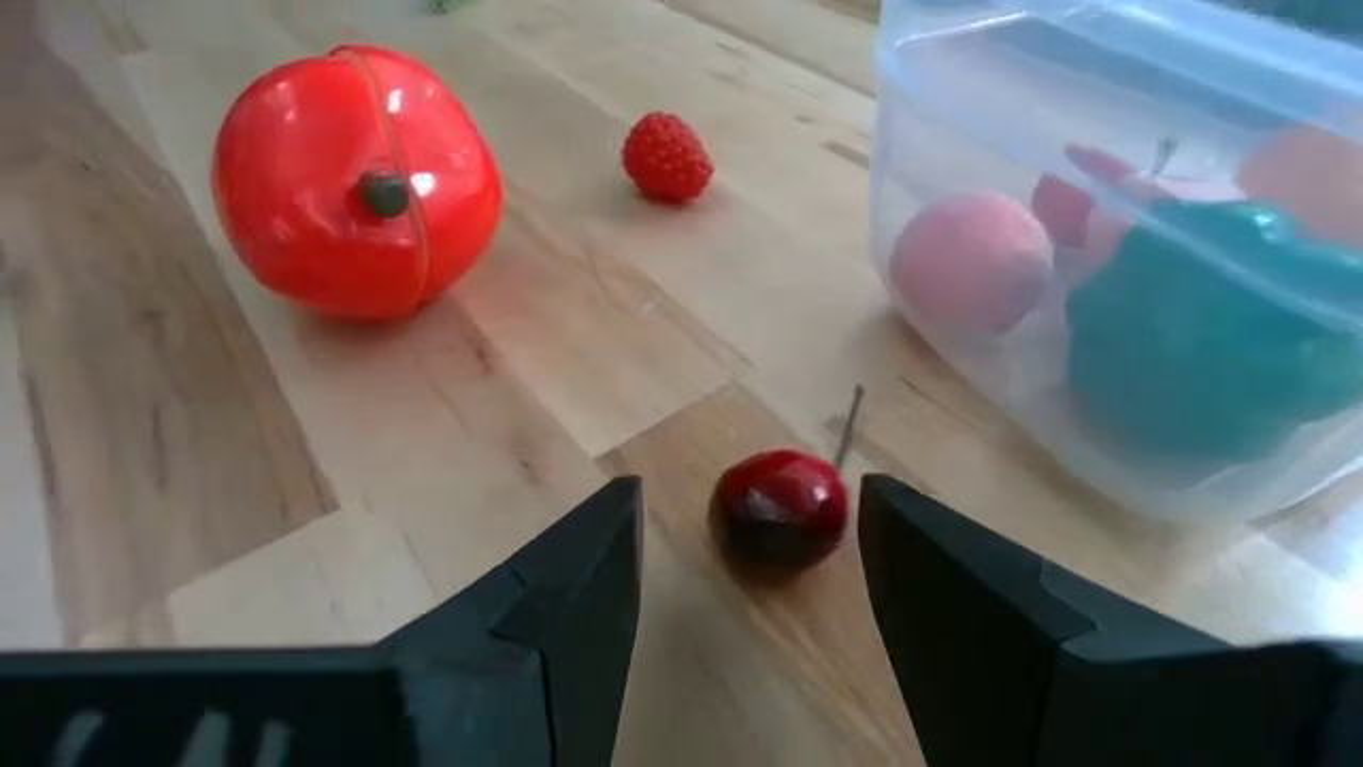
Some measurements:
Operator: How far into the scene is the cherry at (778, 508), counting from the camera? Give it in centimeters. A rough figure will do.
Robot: around 11 centimeters
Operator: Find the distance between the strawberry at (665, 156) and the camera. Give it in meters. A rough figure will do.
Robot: around 0.20 meters
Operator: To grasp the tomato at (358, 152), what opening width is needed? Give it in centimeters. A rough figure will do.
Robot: around 6 centimeters
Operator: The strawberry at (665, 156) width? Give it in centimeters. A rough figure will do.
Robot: around 2 centimeters
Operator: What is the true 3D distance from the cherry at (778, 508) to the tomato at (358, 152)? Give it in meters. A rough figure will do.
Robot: around 0.11 meters
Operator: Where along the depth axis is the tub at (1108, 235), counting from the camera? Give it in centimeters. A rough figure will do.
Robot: around 10 centimeters
